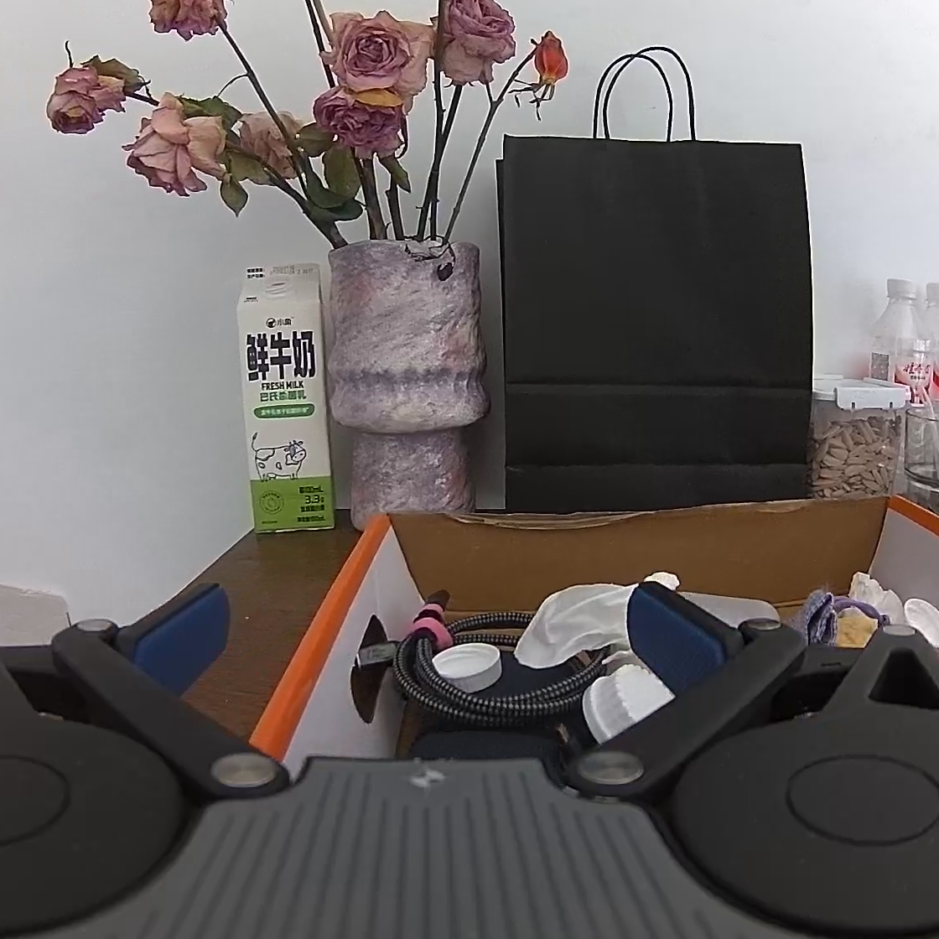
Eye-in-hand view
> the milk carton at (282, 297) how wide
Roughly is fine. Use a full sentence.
To fit around the milk carton at (282, 297), the fingers should spread 3 in.
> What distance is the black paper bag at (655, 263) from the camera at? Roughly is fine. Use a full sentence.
From the viewpoint of this photo, the black paper bag at (655, 263) is 18 in away.
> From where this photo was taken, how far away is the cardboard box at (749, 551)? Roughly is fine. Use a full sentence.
The cardboard box at (749, 551) sits 13 in from the camera.
